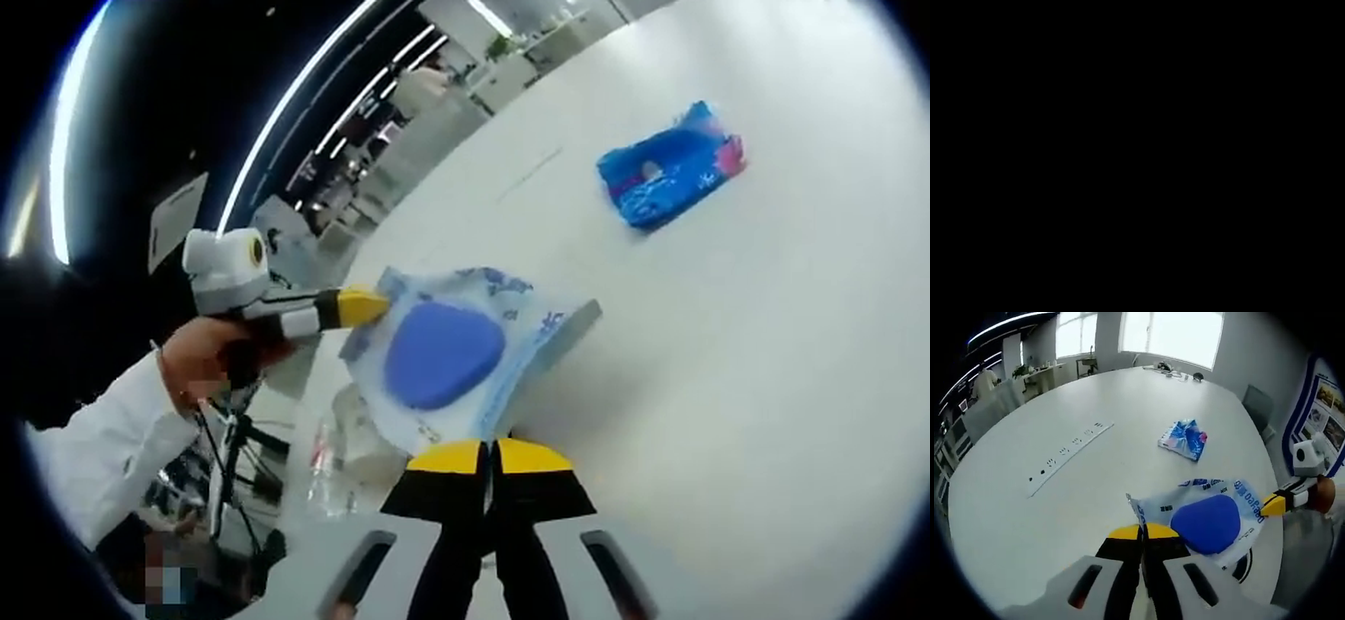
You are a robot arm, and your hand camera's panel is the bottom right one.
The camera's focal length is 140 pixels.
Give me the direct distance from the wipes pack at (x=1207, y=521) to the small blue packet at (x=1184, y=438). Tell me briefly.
I get 191 millimetres.
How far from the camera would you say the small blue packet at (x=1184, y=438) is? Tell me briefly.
281 millimetres from the camera.
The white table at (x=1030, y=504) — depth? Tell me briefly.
Roughly 179 millimetres.
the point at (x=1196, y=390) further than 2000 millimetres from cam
Nope
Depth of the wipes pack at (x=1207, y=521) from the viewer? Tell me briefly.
The depth is 135 millimetres.
